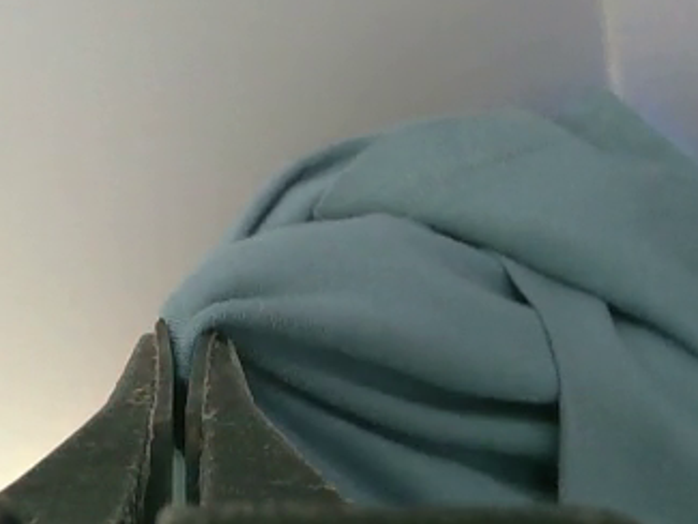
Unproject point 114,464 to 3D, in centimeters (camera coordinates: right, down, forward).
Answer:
(-2.5, 2.2, 8.7)

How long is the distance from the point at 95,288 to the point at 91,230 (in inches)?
1.72

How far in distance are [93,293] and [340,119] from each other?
6.47 inches

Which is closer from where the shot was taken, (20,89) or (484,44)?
(20,89)

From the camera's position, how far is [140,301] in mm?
474

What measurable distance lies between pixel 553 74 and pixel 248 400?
0.427 meters

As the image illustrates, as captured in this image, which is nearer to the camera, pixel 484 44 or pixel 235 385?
pixel 235 385

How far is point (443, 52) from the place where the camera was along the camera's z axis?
45.1 centimetres

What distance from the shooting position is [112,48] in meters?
0.354

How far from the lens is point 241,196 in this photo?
0.453m

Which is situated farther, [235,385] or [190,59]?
[190,59]

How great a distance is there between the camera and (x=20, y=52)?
0.334 meters

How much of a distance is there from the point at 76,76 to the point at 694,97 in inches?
11.98

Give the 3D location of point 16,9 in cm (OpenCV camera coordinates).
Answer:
(-13.3, -10.1, 32.0)

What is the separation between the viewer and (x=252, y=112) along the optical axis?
417mm

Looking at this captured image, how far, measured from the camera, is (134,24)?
0.350m

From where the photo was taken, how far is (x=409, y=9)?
418mm

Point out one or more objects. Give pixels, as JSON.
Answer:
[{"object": "teal shirt", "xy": [499, 348]}]
